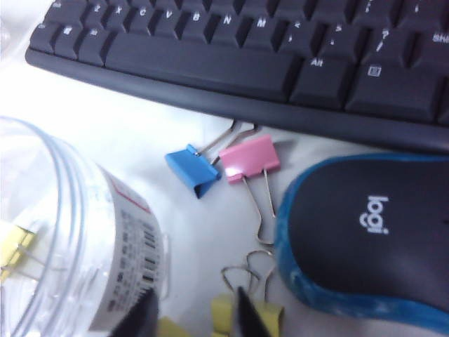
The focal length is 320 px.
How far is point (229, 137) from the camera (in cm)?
16.4
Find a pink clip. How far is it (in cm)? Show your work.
Pixel: (247, 159)
Edges: (224, 167), (275, 150)
Size in the image = √((275 - 224)² + (167 - 150)²) = 54 px
Physical size ≈ 2.5 cm
Distance from the camera = focal length × physical size / size in the image = 320 × 2.5 / 54 = 14.8 cm
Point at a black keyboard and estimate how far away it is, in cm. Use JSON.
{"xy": [344, 69], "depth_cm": 13.6}
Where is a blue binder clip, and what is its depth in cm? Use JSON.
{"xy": [189, 163], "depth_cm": 15.6}
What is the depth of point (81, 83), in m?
0.217
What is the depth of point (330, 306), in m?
0.098
